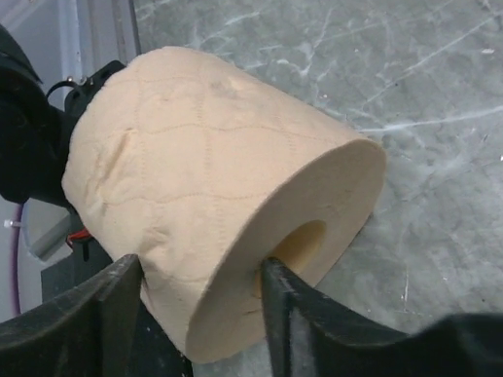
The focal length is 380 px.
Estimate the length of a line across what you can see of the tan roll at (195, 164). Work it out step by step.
Physical size ≈ 13.7 cm
Endpoints: (110, 79), (315, 284)
Size in pixels = sqrt((315 - 110)^2 + (284 - 79)^2) = 290 px
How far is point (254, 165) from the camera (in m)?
0.123
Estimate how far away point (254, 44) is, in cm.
26.1
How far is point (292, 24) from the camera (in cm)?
24.8
